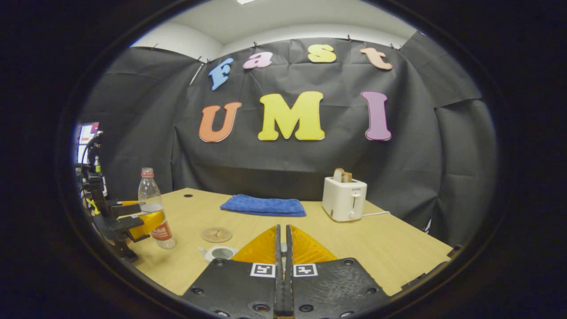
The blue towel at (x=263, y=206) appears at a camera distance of 58.6 centimeters.
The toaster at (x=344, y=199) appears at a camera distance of 44.3 centimeters.
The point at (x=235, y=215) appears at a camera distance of 50.8 centimeters.
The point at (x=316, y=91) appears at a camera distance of 68.2 centimeters.
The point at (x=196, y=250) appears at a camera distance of 23.5 centimeters.
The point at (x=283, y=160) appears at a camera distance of 71.7 centimeters.
